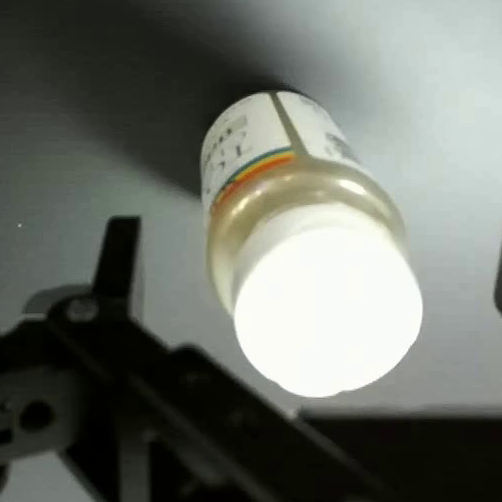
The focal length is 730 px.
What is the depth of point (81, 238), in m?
0.27
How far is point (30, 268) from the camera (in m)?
0.28
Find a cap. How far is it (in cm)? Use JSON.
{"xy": [327, 313], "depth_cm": 16.0}
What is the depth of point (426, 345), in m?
0.29
